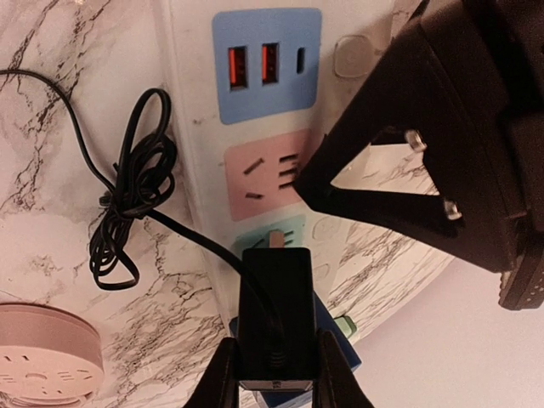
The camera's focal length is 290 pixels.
In this picture, how far from the camera is the point at (330,168)? I need it in cm. About 9.1 cm from the camera.
Find the distance between the point at (439,337) and the camera. I need it in cm. Around 46.7 cm.
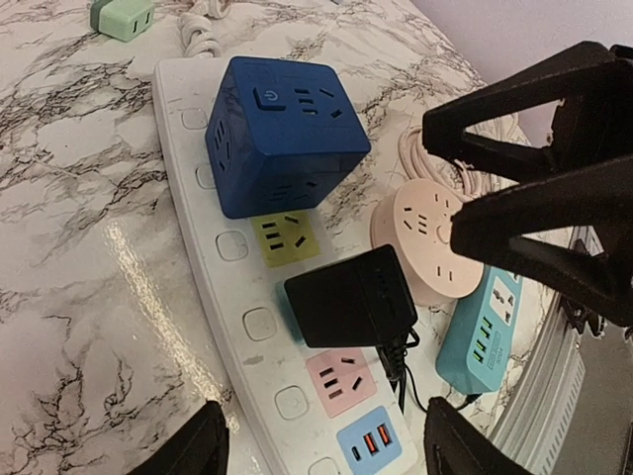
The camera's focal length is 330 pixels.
In this picture, how far from the camera is the point at (358,348)? I need it in cm. About 17.6 cm from the camera.
Find the distance between the point at (64,198) and the camera. I need it in cm. Around 15.6 cm.
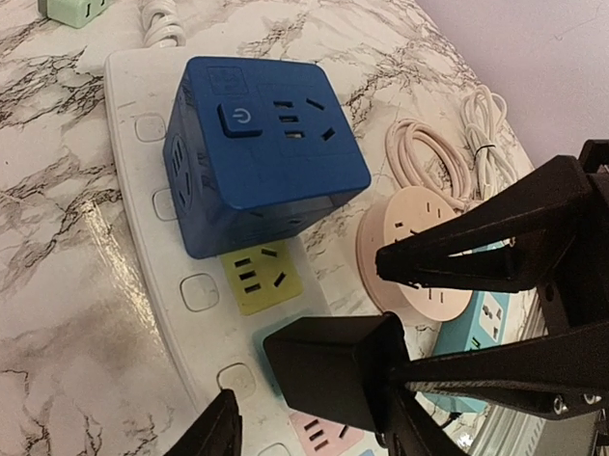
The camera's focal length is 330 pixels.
In this picture, how far from the camera is the point at (456,73)? I need it in cm. About 44.8 cm from the camera.
Find the distance between the point at (373,130) and the camera. I need it in cm. Around 27.5 cm.
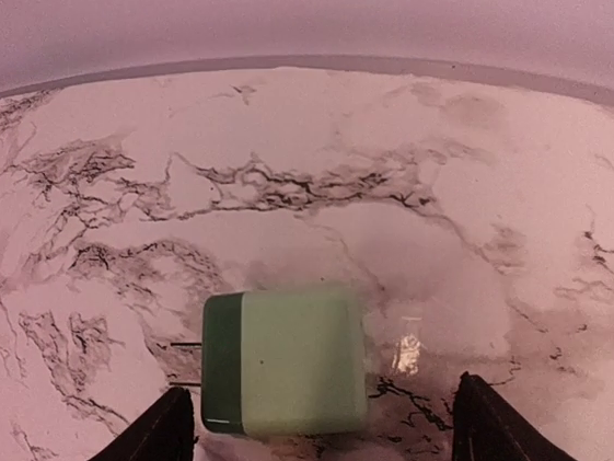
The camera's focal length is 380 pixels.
In this picture, how far from the camera is the point at (4,280)? I need it in cm. About 16.5 cm from the camera.
Find the distance between the point at (368,62) and the camera. I need it in cm. Around 17.7 cm.
